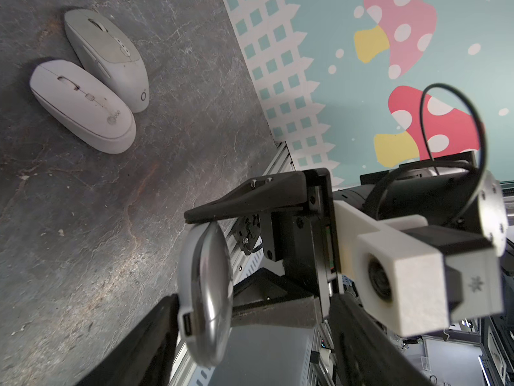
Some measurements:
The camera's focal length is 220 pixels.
**I'm about to grab the white mouse seen at (72, 94). How wide is it?**
6 cm

**Give me the range from the camera to the white mouse seen at (72, 94).**
21 cm

